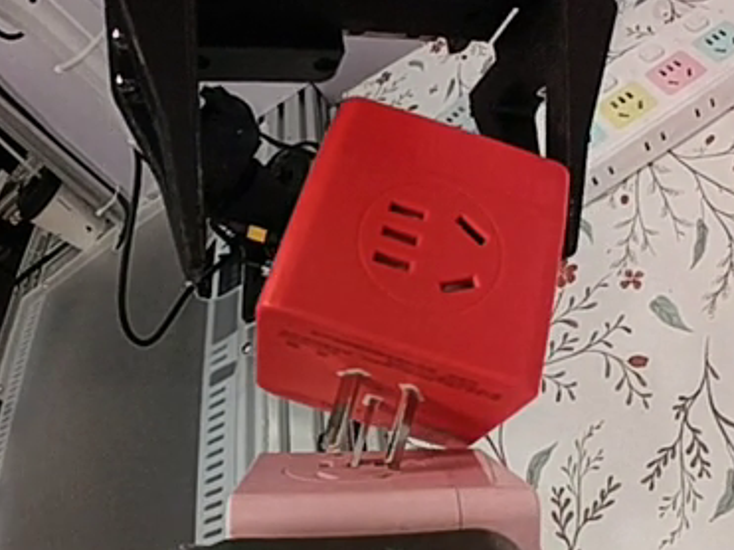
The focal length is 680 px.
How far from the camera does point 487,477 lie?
0.406 ft

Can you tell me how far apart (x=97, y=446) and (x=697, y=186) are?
21.35 inches

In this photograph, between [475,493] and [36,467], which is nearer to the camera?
[475,493]

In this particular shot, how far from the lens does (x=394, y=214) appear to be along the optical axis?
14.0 centimetres

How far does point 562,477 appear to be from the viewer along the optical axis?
0.333 metres

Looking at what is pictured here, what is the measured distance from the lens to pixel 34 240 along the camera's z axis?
101.9 centimetres

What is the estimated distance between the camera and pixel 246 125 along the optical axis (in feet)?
1.721

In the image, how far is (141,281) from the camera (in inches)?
27.92

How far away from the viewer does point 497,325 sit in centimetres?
13.2

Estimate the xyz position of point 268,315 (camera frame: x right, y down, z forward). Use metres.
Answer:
(-0.019, 0.008, 0.130)

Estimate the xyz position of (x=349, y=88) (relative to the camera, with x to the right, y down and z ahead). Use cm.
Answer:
(-2.0, -21.0, 74.1)

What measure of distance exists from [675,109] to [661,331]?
146 millimetres

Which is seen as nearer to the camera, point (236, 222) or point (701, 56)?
point (701, 56)

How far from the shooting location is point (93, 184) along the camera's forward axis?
2.599ft

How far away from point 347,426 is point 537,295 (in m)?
0.048

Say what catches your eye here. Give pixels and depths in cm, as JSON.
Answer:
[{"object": "red cube", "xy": [406, 272], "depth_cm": 13.4}, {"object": "white power strip", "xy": [693, 62], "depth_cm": 39.8}, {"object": "pink cube", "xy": [386, 499], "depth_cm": 11.7}]

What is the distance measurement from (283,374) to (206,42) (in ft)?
0.336

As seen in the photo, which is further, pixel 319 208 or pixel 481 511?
pixel 319 208
